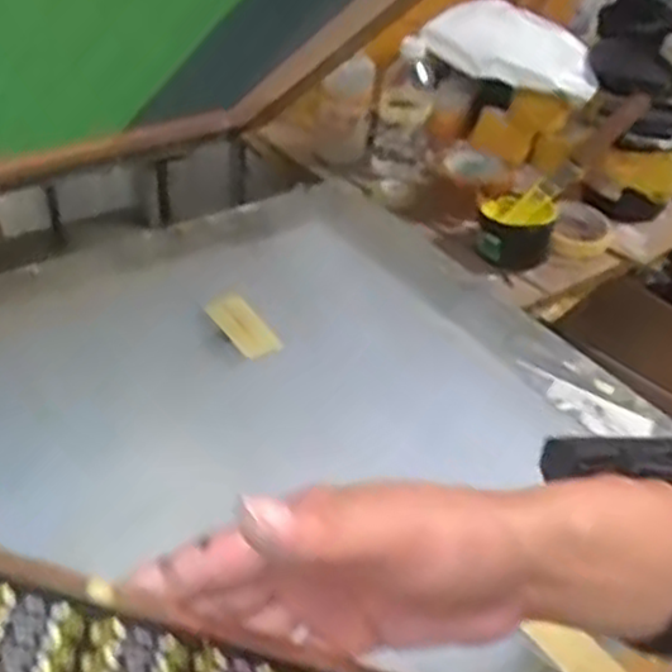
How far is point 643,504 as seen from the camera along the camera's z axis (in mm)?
346

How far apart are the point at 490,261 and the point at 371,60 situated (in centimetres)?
30.8

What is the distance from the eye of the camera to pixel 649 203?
114.8cm

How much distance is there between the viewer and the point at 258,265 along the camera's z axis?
1012 mm

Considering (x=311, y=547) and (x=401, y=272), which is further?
(x=401, y=272)

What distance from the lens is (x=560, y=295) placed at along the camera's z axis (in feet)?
3.525

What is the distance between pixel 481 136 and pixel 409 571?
3.509 feet

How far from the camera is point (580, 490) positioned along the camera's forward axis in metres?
0.342

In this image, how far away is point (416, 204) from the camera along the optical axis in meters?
1.134

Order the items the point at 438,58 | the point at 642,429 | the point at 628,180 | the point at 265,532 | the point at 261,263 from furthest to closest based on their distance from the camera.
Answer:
1. the point at 438,58
2. the point at 628,180
3. the point at 261,263
4. the point at 642,429
5. the point at 265,532

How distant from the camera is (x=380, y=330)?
926mm

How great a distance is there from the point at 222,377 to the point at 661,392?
0.975m

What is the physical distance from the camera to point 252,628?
357mm

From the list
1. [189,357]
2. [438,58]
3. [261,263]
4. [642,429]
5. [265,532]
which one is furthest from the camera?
[438,58]

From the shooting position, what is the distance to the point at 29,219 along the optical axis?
1.158 meters

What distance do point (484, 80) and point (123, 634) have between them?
1.049m

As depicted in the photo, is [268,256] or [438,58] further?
[438,58]

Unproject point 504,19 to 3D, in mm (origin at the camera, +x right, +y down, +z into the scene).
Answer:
(227, -427, 1203)

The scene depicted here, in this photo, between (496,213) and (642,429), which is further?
(496,213)

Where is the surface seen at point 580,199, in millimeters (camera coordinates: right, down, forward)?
(310, -173, 1129)

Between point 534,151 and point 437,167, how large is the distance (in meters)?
0.175

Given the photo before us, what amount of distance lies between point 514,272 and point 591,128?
0.251 meters

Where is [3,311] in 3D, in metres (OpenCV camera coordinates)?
(-0.325, -0.024, 0.894)
